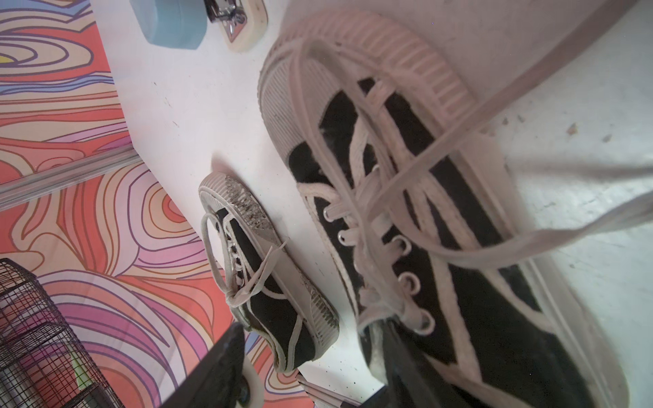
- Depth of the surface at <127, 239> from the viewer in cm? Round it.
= 57
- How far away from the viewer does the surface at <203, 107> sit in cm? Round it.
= 26
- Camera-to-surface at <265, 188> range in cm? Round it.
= 26
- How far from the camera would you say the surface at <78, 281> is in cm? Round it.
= 50
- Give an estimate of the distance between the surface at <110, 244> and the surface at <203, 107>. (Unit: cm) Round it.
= 50
